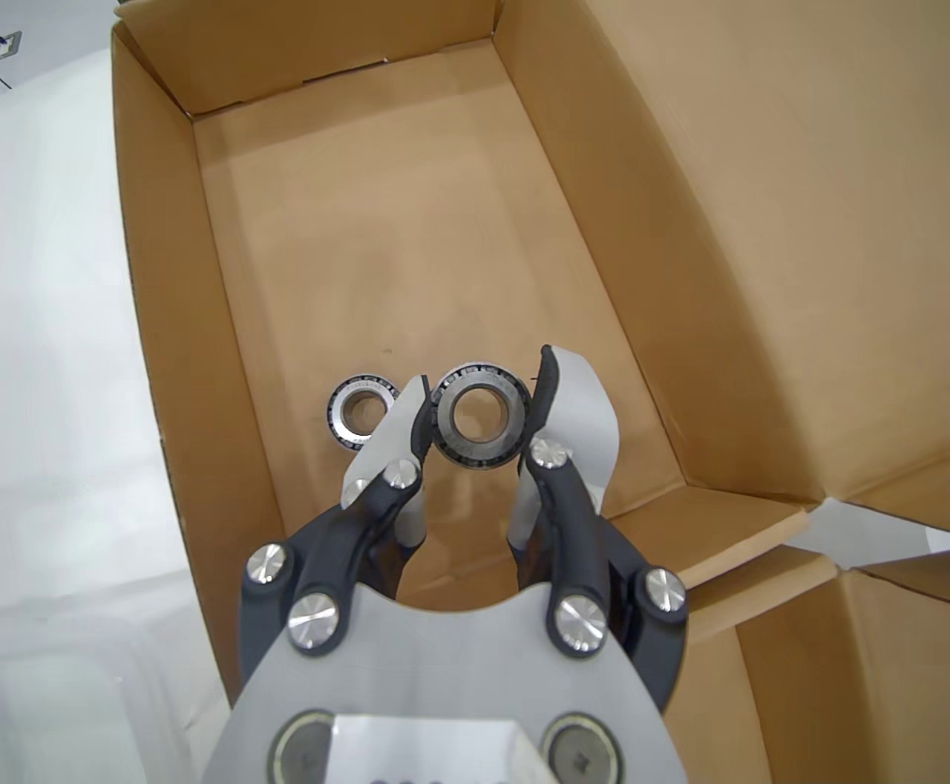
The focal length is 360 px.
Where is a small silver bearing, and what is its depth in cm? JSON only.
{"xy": [354, 390], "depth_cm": 16.9}
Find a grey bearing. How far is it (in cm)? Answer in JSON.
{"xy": [493, 453], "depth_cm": 12.2}
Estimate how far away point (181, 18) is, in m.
0.156
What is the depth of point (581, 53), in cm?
15.9
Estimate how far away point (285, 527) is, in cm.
16.9
